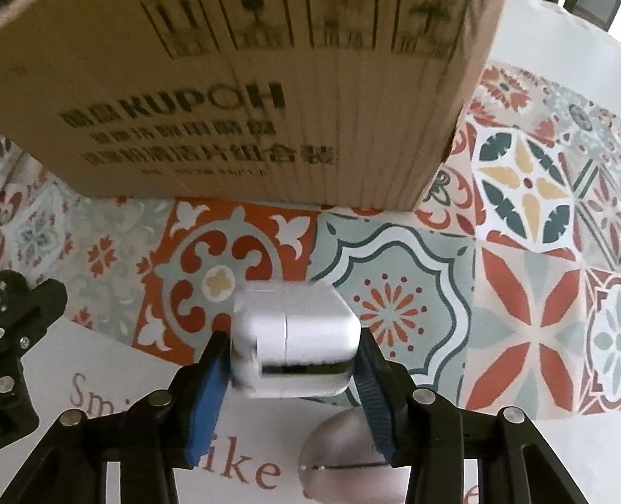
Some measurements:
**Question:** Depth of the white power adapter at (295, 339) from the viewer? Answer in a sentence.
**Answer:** The white power adapter at (295, 339) has a depth from the camera of 3.9 inches.

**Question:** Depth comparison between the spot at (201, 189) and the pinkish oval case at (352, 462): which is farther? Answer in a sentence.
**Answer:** Of the spot at (201, 189) and the pinkish oval case at (352, 462), the one farther from the camera is the spot at (201, 189).

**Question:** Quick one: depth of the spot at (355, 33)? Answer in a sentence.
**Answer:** From the viewpoint of this photo, the spot at (355, 33) is 2.6 inches away.

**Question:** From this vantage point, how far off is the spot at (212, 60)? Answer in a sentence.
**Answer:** Relative to the camera, the spot at (212, 60) sits at a depth of 3.1 inches.

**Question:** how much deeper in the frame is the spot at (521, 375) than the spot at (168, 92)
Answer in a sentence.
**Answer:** The range offset of the spot at (521, 375) beyond the spot at (168, 92) is 1.8 inches.

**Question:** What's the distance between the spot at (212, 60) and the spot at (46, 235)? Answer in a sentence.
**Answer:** Between the spot at (212, 60) and the spot at (46, 235), the distance is 8.6 inches.

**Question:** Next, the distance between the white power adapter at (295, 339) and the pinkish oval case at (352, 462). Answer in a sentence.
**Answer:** In the real scene, the white power adapter at (295, 339) and the pinkish oval case at (352, 462) are separated by 2.5 inches, point to point.

